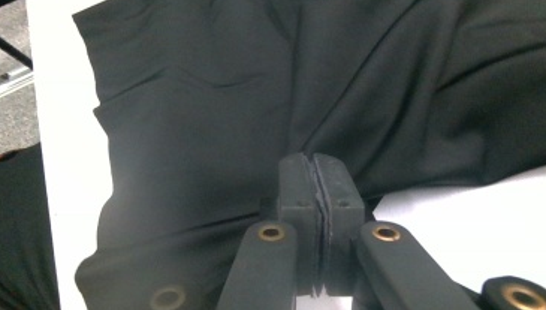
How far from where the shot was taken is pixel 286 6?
0.183 meters

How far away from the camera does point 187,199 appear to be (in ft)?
0.494

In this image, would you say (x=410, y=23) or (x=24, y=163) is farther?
(x=24, y=163)

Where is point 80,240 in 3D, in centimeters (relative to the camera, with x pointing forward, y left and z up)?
(12.9, 7.6, -3.4)

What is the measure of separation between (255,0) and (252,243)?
0.160 m

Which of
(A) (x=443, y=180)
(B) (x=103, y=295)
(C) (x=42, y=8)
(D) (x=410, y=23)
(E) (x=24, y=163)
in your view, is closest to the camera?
(B) (x=103, y=295)

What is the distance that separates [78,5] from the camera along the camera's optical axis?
0.674 ft

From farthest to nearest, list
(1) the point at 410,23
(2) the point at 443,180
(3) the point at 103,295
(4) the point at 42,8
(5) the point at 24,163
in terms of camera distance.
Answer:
(5) the point at 24,163 → (4) the point at 42,8 → (1) the point at 410,23 → (2) the point at 443,180 → (3) the point at 103,295

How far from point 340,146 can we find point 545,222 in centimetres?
8.2

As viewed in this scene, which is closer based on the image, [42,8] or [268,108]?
[268,108]

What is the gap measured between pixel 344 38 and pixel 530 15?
94 mm

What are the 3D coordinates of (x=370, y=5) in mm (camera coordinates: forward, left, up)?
(176, -53, 81)

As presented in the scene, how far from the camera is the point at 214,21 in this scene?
0.187 meters

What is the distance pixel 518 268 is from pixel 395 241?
80 mm

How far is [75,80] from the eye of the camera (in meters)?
0.180

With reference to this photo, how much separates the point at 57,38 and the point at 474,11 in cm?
23.5

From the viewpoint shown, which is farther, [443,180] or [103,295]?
[443,180]

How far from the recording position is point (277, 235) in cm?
7.1

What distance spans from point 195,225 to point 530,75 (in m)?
0.160

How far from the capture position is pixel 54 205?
149 millimetres

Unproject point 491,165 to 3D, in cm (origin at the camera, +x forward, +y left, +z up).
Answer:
(12.6, -8.6, -0.4)

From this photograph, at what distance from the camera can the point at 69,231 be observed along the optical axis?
13.8 centimetres

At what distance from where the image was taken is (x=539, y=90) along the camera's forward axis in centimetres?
13.2
